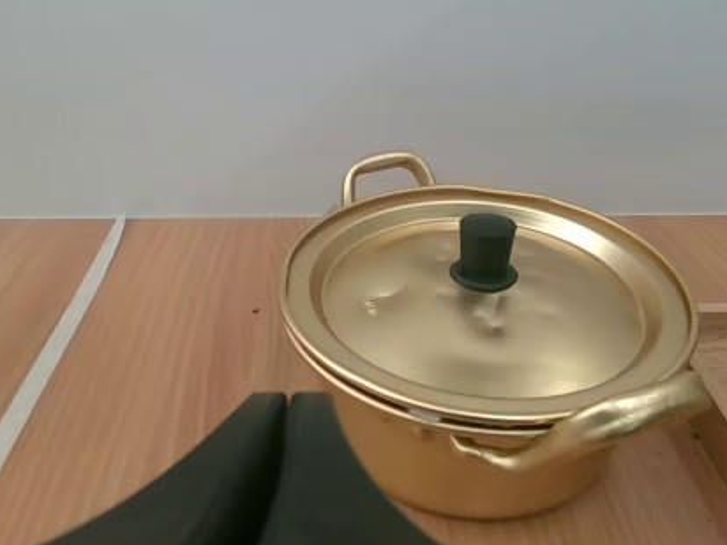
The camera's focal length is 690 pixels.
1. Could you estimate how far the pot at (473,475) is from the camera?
Approximately 0.25 m.
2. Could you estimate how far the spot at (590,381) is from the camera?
Approximately 0.24 m.
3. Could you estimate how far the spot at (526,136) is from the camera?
Approximately 0.47 m.
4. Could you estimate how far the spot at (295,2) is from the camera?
Approximately 0.42 m.
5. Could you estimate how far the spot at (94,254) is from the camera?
Approximately 0.45 m.
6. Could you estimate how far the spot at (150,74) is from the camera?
Approximately 0.44 m.
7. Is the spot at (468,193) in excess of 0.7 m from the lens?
No.
